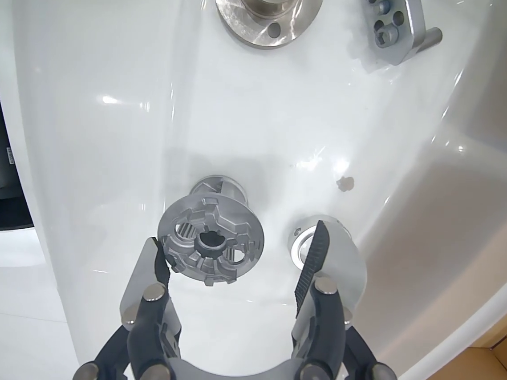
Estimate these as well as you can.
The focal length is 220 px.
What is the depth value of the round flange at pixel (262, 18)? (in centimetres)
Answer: Approximately 10.5 centimetres
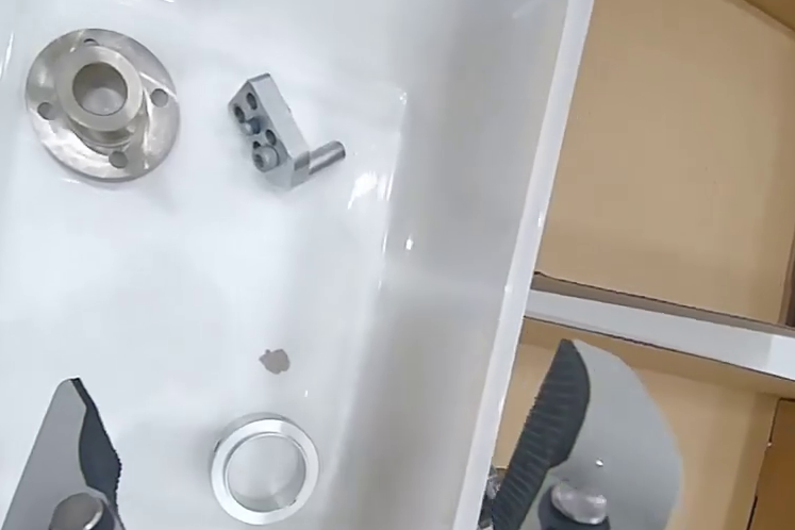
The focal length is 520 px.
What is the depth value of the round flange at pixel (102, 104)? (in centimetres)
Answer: Approximately 19.6 centimetres
